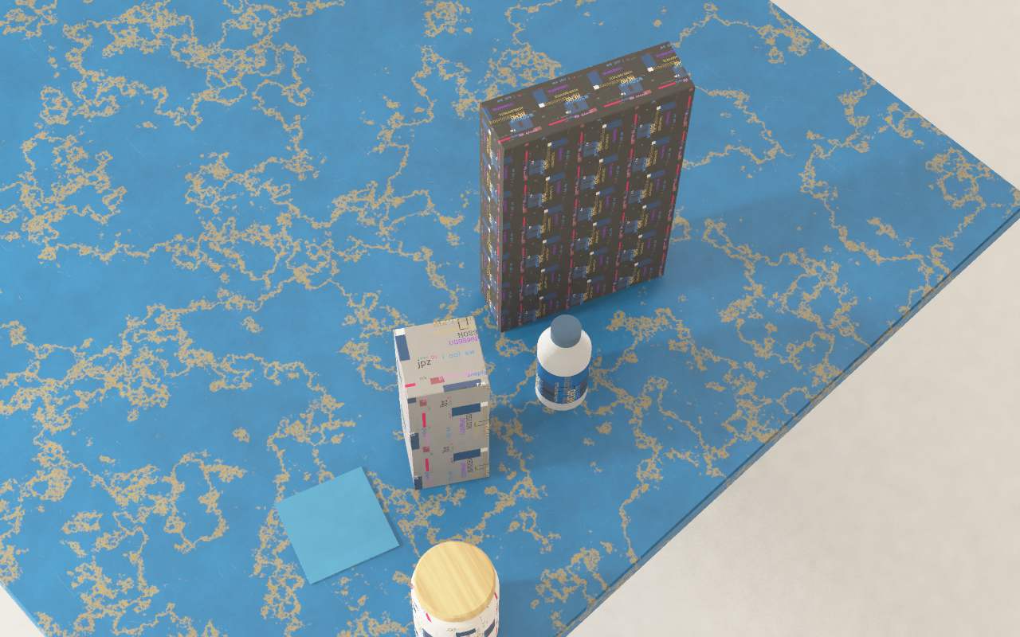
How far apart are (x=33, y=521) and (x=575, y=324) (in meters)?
0.564

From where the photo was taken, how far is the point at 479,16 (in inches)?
79.99

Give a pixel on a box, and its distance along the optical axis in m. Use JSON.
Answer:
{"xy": [581, 183], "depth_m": 1.636}

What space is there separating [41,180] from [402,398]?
538mm

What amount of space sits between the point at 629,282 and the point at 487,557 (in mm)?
402

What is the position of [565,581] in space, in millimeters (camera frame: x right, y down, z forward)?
(53, 254, 1683)

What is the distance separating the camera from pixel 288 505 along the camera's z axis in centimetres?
171.7

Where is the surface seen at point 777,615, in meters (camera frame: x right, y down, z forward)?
(0.364, 0.405, 2.382)

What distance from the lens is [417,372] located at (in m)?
1.571

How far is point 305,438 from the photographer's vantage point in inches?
69.16

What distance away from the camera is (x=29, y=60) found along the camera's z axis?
199.2cm

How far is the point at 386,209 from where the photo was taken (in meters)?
1.896

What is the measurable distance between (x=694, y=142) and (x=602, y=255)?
247 mm

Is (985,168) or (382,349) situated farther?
(985,168)

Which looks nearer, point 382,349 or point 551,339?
point 551,339

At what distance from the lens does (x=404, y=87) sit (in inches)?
77.89

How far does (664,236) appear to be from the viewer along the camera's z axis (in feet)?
5.865
